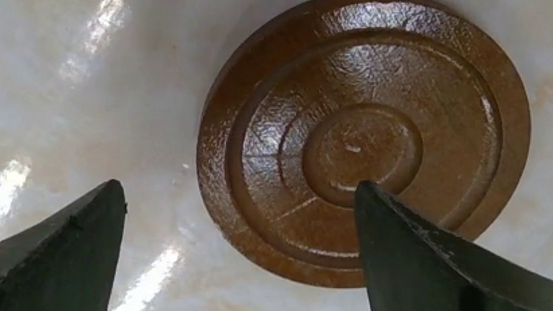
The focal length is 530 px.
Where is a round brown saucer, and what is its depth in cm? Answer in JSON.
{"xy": [365, 85], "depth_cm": 16.5}
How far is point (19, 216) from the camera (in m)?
0.19
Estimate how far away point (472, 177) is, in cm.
17.9
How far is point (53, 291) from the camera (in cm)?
9.1
